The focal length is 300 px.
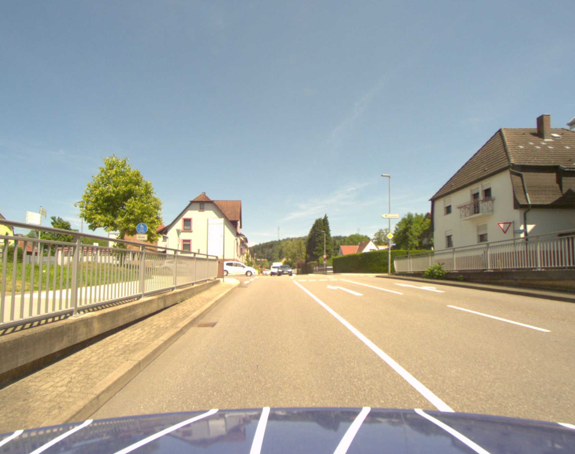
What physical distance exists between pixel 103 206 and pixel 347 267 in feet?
105

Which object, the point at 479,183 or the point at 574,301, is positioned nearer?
the point at 574,301

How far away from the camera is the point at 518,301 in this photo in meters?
9.96

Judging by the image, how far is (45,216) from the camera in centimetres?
1678

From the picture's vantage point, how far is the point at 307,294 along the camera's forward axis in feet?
41.9

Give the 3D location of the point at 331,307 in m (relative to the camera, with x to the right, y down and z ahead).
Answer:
(1.39, 2.62, 9.46)

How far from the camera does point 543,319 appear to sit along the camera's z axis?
7.33 metres

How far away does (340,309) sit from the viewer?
29.4 ft

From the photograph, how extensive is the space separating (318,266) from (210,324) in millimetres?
56548

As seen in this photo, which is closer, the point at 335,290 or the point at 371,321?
the point at 371,321

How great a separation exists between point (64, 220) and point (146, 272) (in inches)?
2418

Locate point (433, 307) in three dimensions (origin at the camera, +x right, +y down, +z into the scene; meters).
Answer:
(4.44, 2.49, 9.21)

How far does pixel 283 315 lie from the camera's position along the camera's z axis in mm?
8165

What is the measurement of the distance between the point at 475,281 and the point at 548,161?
12.0 metres

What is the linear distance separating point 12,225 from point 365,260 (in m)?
57.4

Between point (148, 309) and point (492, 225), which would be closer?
point (148, 309)

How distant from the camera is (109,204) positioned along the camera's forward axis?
783 inches

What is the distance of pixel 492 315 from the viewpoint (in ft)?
25.6

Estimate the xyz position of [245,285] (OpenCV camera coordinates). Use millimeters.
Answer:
(-2798, 3776, 18661)

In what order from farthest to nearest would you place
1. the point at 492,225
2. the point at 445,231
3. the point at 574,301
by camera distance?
the point at 445,231 > the point at 492,225 > the point at 574,301

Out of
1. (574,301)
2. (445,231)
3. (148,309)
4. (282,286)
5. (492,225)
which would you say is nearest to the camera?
(148,309)

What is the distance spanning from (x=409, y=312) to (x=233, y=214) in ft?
115

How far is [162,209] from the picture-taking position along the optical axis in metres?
22.4
